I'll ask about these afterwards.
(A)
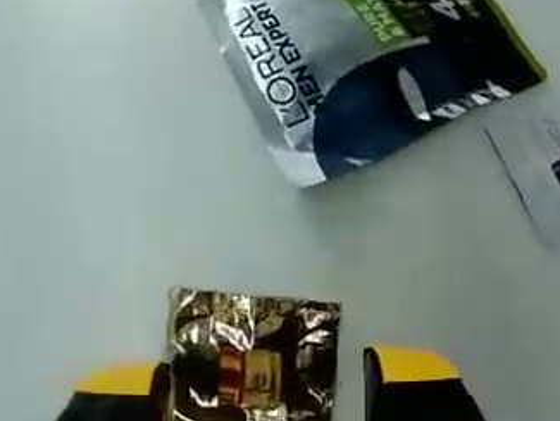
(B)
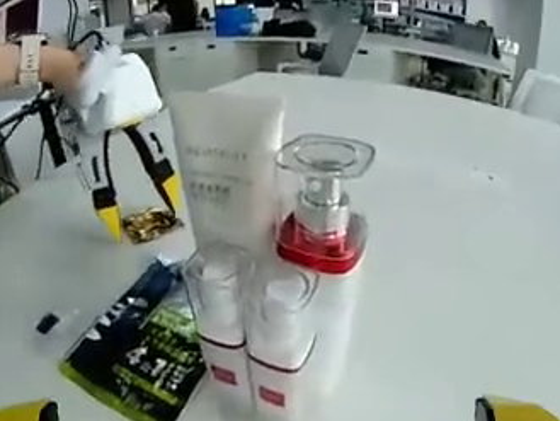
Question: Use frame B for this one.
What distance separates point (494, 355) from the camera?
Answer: roughly 9.2 inches

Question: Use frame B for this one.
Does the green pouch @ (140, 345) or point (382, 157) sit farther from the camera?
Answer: point (382, 157)

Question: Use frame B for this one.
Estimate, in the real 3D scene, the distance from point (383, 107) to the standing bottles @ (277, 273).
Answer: roughly 29.0 inches

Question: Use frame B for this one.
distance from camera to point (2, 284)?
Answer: roughly 12.3 inches

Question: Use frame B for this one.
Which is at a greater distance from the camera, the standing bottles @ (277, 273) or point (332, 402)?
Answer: point (332, 402)

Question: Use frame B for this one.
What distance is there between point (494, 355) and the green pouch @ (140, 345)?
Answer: roughly 11.1 inches

